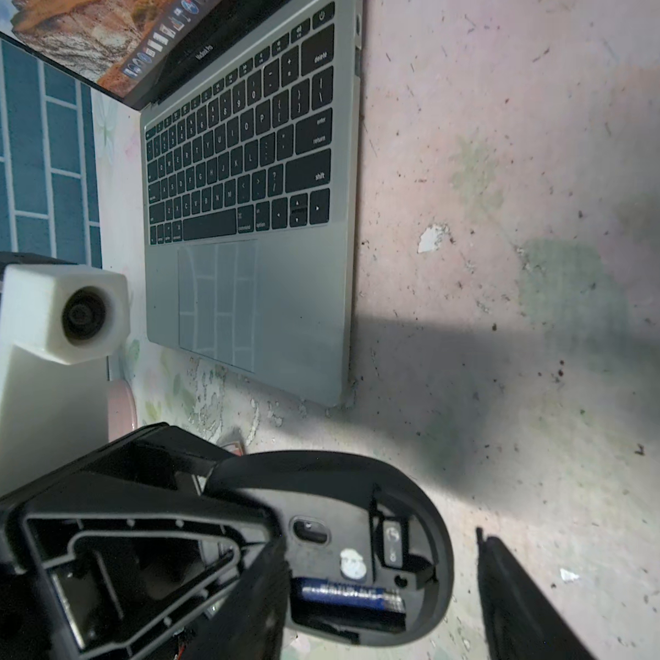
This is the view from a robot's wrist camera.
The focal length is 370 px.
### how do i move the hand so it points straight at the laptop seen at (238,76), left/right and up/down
3.7 inches to the left, 4.9 inches up

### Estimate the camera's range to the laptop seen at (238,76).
9.8 inches

